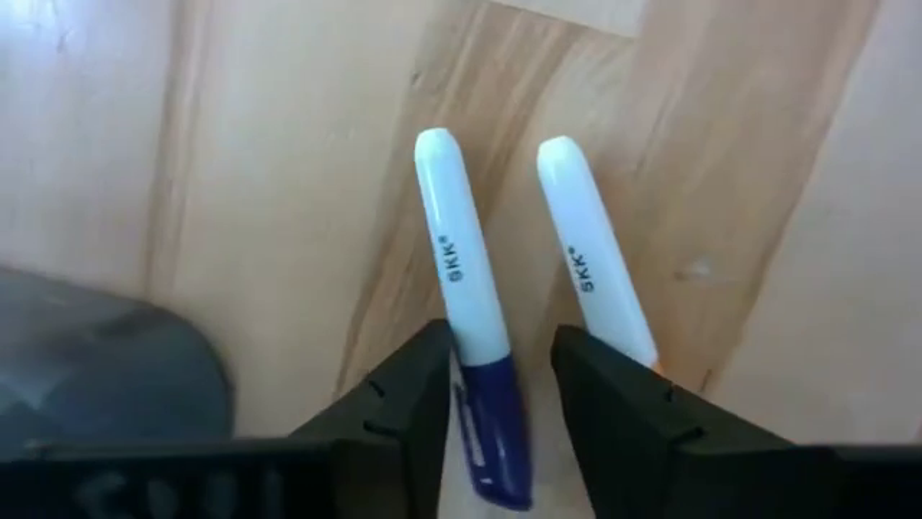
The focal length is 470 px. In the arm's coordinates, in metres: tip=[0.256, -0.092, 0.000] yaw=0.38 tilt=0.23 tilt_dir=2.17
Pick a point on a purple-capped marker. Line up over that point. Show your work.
Purple-capped marker: pixel (464, 294)
Spot straight below the gripper: (508, 345)
Offset right in the picture: about -0.010 m
Offset up in the picture: about 0.014 m
Picture right, in the arm's axes = (cos(yaw), sin(yaw)) = (cos(0.38), sin(0.38)) = (0.929, 0.371)
Picture up, in the arm's axes = (-sin(yaw), cos(yaw)) = (-0.371, 0.929)
Move = offset right * picture right + offset up * picture up = -0.010 * (0.929, 0.371) + 0.014 * (-0.371, 0.929) = (-0.014, 0.009) m
Goal = tip + move = (0.256, -0.092) + (-0.014, 0.009) = (0.242, -0.083) m
Distance to move = sqrt((-0.014)^2 + 0.009^2) = 0.017 m
Lined up to begin with (within 0.02 m)? 0.017 < 0.02, so yes
